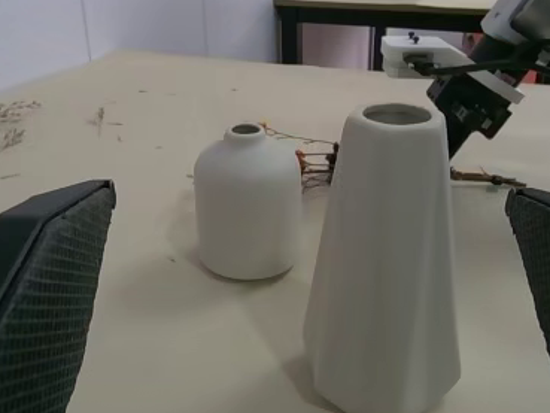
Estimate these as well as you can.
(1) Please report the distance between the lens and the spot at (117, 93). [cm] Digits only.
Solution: 82.0
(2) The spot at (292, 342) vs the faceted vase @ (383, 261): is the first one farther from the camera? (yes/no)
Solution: yes
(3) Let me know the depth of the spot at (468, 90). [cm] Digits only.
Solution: 42.6
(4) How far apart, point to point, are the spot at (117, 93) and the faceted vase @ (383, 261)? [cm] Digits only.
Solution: 65.9
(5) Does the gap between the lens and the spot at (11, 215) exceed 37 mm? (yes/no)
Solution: yes
